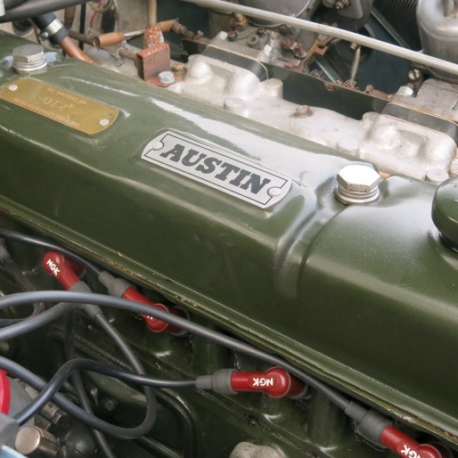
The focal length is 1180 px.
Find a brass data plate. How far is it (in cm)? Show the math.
Pixel: (59, 105)
Edge pixels: (2, 87), (113, 121)
Apparent size = √((113 − 2)² + (121 − 87)²) = 116 px
True size ≈ 8.4 cm
Distance = focal length × true size ÷ apparent size = 1180 × 8.4 ÷ 116 = 85.4 cm
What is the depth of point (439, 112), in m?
0.932
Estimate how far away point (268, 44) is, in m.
1.036
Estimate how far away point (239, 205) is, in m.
0.758
